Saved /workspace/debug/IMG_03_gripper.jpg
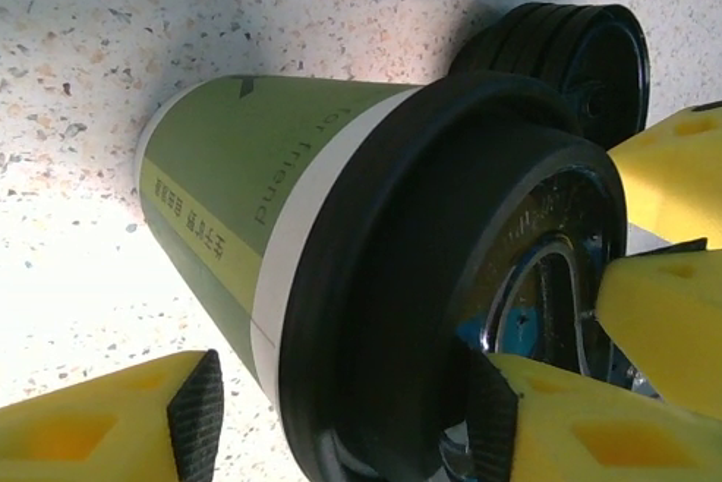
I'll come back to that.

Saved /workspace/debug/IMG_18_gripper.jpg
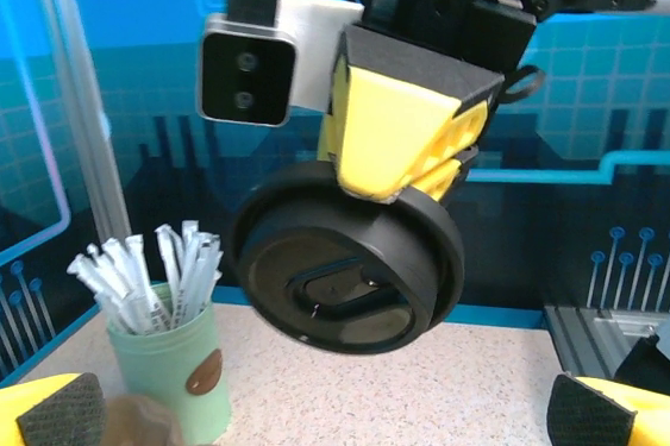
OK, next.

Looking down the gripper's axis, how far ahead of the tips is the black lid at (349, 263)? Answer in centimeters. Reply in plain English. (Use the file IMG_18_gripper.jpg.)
The black lid at (349, 263): 6.3 cm.

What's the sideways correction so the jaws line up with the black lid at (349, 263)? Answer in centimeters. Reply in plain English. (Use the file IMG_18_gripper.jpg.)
Roughly 0.7 cm to the right.

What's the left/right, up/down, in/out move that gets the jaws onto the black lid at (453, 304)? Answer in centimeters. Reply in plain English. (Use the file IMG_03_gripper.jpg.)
Estimate: 1.6 cm to the right, 1.9 cm up and 0.3 cm back.

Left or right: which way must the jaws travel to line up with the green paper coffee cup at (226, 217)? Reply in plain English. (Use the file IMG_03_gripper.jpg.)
The answer is left.

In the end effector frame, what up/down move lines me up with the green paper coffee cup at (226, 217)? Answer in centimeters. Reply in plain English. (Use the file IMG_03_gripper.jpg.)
Move 1.3 cm up.

